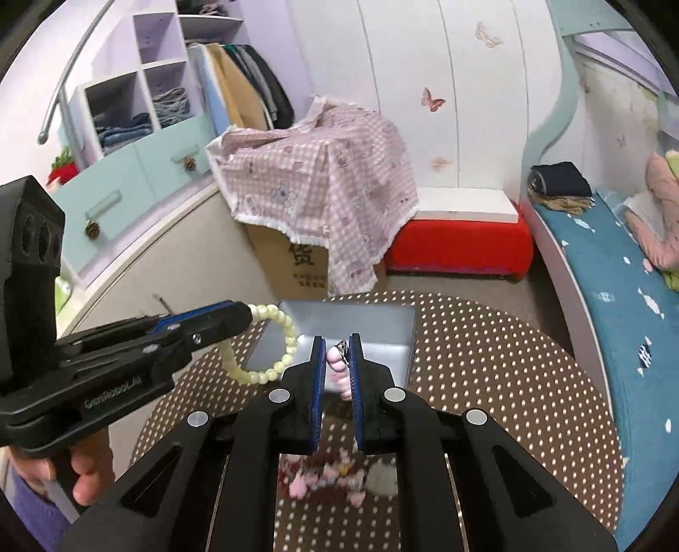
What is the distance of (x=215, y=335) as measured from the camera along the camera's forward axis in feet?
0.41

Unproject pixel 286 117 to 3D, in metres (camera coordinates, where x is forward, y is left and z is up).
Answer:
(1.133, 0.247, 0.850)

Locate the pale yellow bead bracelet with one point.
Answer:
(271, 348)

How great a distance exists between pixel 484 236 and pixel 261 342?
115.8 cm

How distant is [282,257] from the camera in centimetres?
104.2

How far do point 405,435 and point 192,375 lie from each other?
0.34m

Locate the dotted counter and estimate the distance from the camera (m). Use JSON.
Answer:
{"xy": [488, 360], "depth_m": 0.237}

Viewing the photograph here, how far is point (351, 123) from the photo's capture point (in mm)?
920

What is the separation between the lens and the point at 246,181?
2.670 feet

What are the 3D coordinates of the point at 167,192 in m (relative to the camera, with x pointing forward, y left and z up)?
(0.747, 0.584, 0.318)

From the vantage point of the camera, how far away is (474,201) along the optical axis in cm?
113.2

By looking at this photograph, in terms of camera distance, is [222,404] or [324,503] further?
[222,404]

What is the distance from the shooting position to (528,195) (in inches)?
40.70

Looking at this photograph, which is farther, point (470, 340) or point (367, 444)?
point (470, 340)

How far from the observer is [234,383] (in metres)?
0.29

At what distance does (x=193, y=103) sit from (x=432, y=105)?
1127 mm

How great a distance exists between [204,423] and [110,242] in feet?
2.72

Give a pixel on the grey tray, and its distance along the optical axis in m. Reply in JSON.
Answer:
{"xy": [381, 322], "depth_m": 0.256}

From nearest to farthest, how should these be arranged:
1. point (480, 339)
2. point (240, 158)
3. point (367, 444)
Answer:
point (367, 444) < point (480, 339) < point (240, 158)

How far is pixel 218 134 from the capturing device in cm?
87.0
